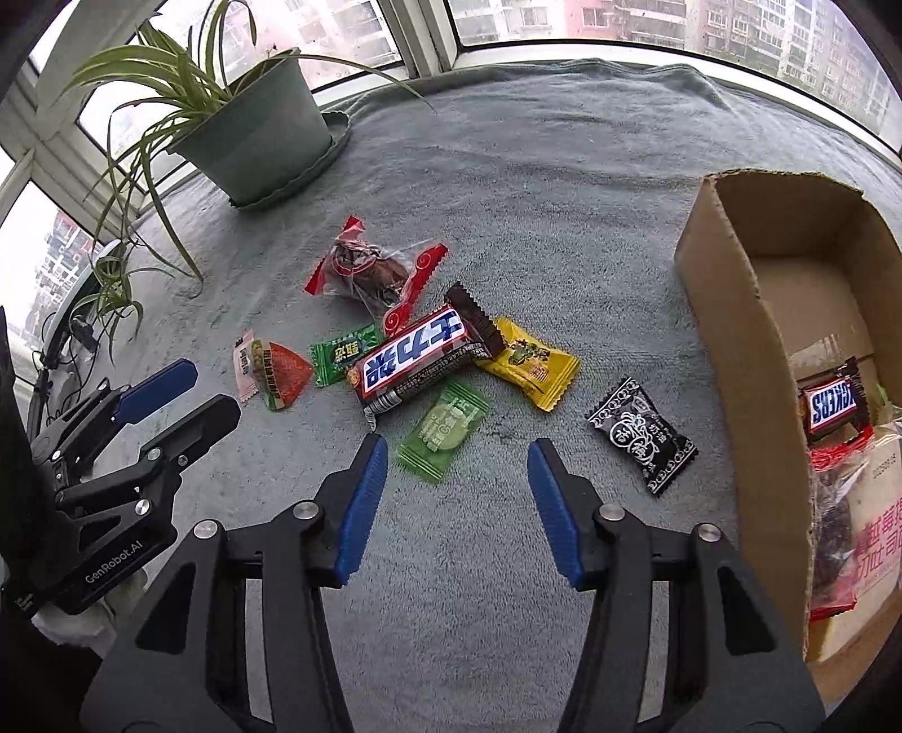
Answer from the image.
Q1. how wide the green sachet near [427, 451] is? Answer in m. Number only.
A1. 0.021

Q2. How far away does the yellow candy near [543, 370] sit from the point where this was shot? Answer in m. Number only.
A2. 0.150

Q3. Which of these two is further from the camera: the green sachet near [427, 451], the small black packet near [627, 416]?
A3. green sachet

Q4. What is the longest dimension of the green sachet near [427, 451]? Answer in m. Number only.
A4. 0.048

